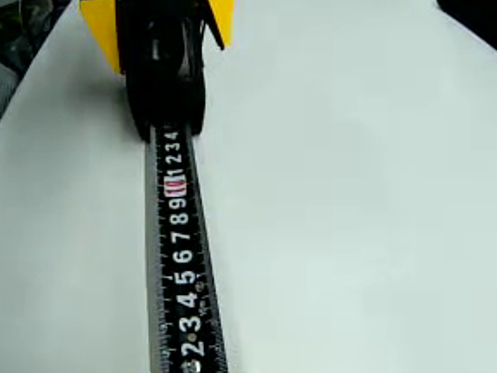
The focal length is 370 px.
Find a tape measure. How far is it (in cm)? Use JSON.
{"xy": [188, 323], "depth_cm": 13.2}
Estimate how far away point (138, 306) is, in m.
0.150
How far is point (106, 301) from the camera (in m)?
0.152
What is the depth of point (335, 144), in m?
0.209
